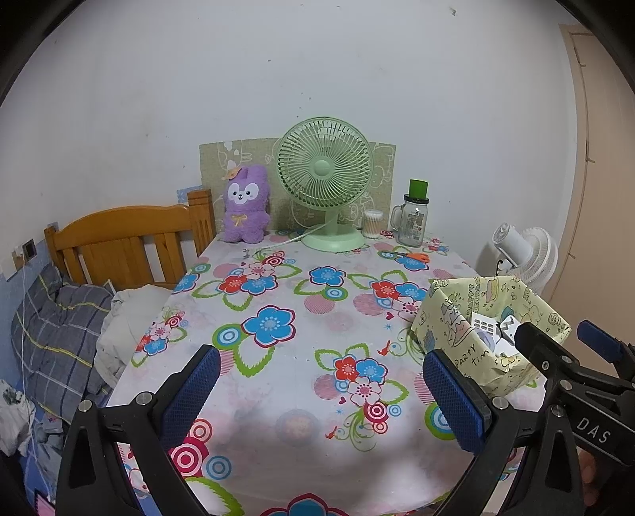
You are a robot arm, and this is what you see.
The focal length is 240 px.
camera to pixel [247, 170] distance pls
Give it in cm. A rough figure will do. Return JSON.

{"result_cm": 63}

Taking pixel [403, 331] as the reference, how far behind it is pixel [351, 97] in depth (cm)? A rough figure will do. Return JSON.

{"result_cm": 20}

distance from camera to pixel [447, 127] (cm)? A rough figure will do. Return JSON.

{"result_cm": 61}

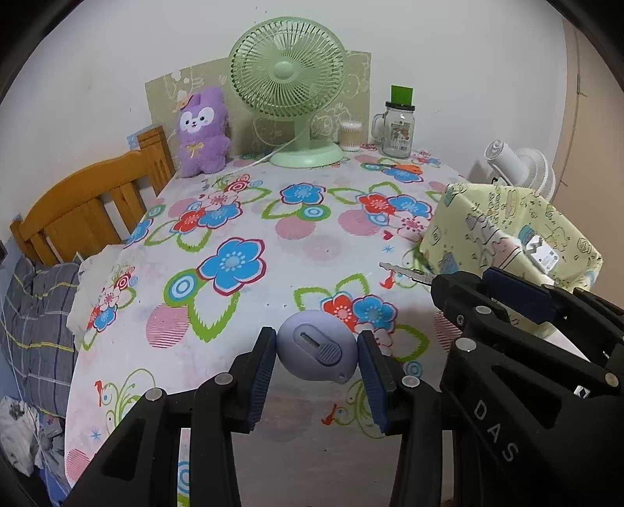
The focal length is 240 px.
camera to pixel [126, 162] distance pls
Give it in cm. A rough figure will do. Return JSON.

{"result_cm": 45}

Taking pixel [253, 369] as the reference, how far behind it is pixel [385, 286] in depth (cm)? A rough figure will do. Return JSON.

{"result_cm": 16}

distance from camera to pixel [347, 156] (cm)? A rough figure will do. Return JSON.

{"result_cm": 52}

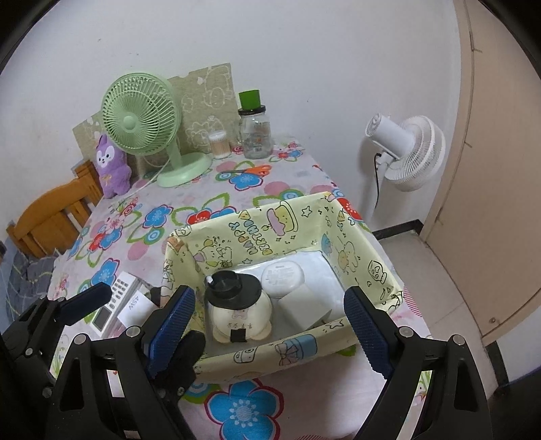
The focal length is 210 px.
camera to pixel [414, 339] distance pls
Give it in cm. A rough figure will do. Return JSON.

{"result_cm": 6}

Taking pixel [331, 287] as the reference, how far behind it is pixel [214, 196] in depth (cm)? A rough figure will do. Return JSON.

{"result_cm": 19}

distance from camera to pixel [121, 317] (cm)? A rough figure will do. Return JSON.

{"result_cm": 22}

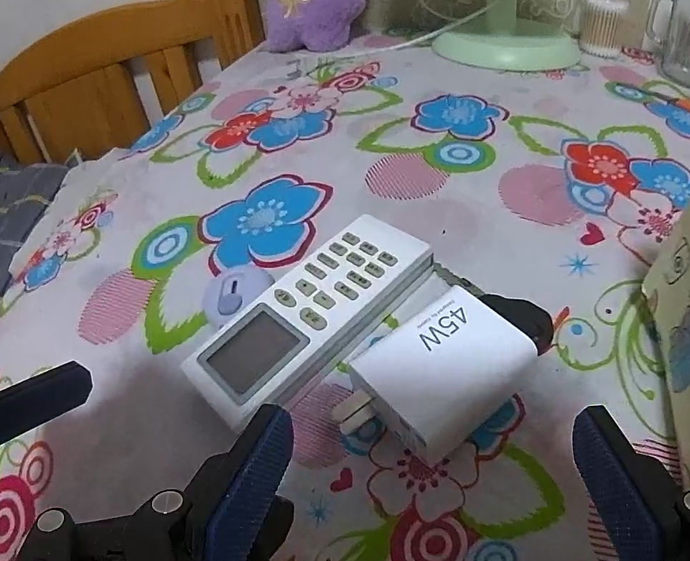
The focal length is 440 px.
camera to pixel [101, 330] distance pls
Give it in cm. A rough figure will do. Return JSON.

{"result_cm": 23}

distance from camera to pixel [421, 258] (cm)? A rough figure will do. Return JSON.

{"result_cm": 20}

